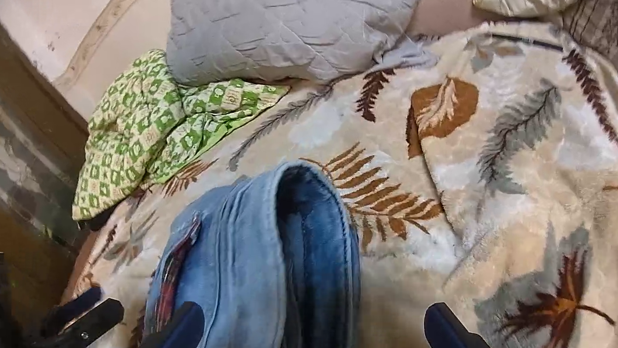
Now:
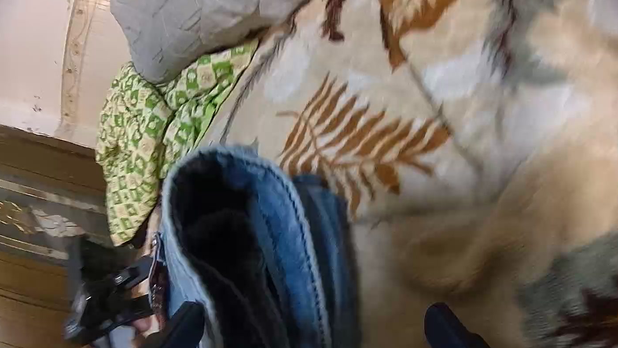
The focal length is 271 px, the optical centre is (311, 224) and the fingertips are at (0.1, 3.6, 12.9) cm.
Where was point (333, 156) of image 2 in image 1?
[353, 204]
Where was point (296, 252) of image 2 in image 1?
[334, 258]
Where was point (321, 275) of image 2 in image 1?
[352, 279]
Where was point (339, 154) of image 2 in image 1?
[357, 205]
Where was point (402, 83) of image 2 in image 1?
[415, 168]
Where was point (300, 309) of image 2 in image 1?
[322, 305]
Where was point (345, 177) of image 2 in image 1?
[362, 221]
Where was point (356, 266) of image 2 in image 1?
[360, 283]
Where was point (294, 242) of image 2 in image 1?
[335, 251]
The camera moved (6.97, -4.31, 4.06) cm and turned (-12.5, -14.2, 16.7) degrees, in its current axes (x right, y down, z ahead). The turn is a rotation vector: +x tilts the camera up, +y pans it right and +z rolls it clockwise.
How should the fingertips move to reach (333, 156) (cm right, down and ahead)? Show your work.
In image 1: (353, 204)
Lens distortion: small
Corrected for the turn = (353, 204) rotated by (12.5, 14.2, -16.7) degrees = (411, 116)
Disparity in x = 411 - 333 = 78 px
Pixels from centre = 411 - 311 = 100 px
Depth = (focal length * move right - pixels from centre * move ahead) / disparity = (271 * 6.97 - 100 * 4.06) / 78 = (1888.87 - 406) / 78 = 1482.87 / 78 = 19.0 cm
Right of the camera = (x - centre x) * depth / focal length = (333 - 311) * 19.0 / 271 = 1.5 cm
Down from the camera = (y - centre y) * depth / focal length = (156 - 224) * 19.0 / 271 = -4.8 cm
From the fingertips = (right, down, depth) - fingertips = (1.5, -4.8, 19.0) - (0.1, 3.6, 12.9) = (1.4, -8.4, 6.1) cm
Is that point where the fingertips would close? no
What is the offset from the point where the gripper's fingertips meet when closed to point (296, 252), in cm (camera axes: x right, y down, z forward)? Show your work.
In image 1: (334, 258)
Lens distortion: small
Corrected for the turn = (334, 258) rotated by (12.5, 14.2, -16.7) degrees = (404, 181)
Disparity in x = 404 - 296 = 108 px
Pixels from centre = 404 - 311 = 93 px
Depth = (focal length * move right - pixels from centre * move ahead) / disparity = (271 * 6.97 - 93 * 4.06) / 108 = (1888.87 - 377.58) / 108 = 1511.29 / 108 = 14.0 cm
Right of the camera = (x - centre x) * depth / focal length = (296 - 311) * 14.0 / 271 = -0.8 cm
Down from the camera = (y - centre y) * depth / focal length = (252 - 224) * 14.0 / 271 = 1.4 cm
From the fingertips = (right, down, depth) - fingertips = (-0.8, 1.4, 14.0) - (0.1, 3.6, 12.9) = (-0.9, -2.2, 1.1) cm
Is that point where the fingertips would close? no
